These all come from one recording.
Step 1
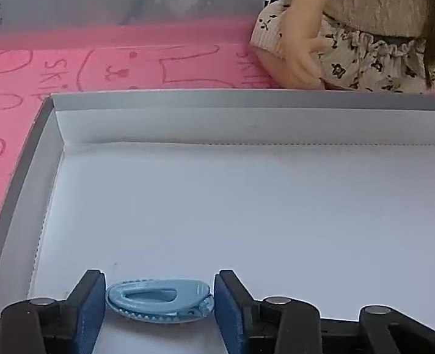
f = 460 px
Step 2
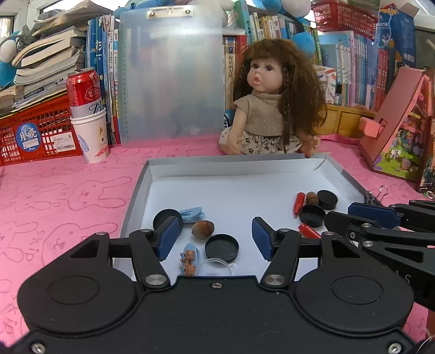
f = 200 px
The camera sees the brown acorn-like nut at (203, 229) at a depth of 20.3 cm.
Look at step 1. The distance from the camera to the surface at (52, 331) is 9.3 cm.
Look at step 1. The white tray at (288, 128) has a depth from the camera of 24.2 cm.
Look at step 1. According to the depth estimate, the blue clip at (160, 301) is 16.1 cm from the camera.
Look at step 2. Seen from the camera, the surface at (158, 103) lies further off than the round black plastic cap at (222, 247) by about 20.7 cm.
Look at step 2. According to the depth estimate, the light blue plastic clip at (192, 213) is 22.2 cm from the camera.
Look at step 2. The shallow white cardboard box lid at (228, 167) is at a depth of 31.0 cm.
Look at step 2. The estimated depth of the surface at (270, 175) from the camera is 31.7 cm.
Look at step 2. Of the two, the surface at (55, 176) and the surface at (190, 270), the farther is the surface at (55, 176).
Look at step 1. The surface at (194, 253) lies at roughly 19.2 cm from the camera.
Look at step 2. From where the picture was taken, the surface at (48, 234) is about 18.8 cm away.
